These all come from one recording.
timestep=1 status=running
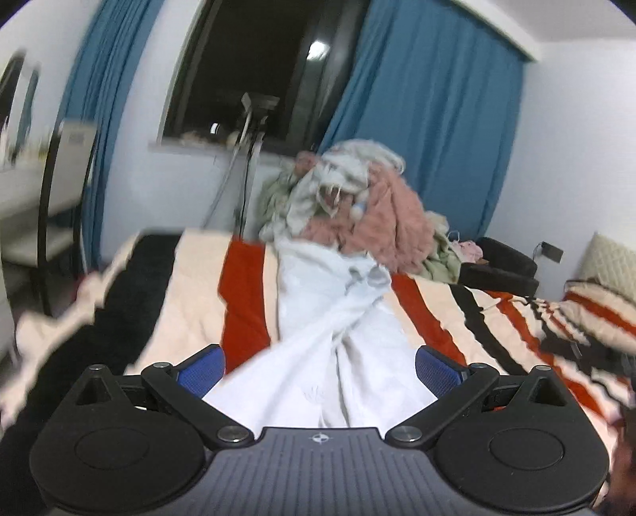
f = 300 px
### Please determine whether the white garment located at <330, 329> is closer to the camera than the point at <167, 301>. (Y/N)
N

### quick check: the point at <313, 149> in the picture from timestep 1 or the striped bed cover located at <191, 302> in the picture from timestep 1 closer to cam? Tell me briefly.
The striped bed cover located at <191, 302> in the picture from timestep 1.

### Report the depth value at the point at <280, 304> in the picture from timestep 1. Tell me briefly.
Approximately 49.6 cm.

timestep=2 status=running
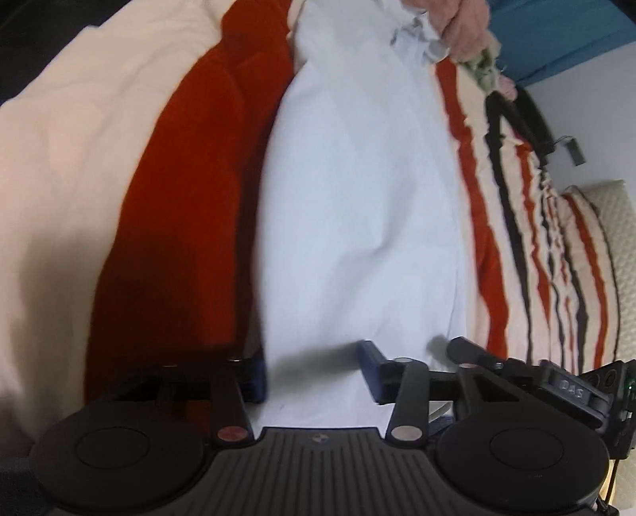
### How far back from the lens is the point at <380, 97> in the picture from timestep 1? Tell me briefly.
Around 154.4 cm.

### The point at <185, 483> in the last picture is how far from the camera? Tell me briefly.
The camera is 4.7 cm from the point at <185, 483> in the last picture.

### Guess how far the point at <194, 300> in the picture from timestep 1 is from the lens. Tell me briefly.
Roughly 43.4 cm from the viewpoint.

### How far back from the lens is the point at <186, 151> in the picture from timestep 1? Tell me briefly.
Estimated at 149.9 cm.

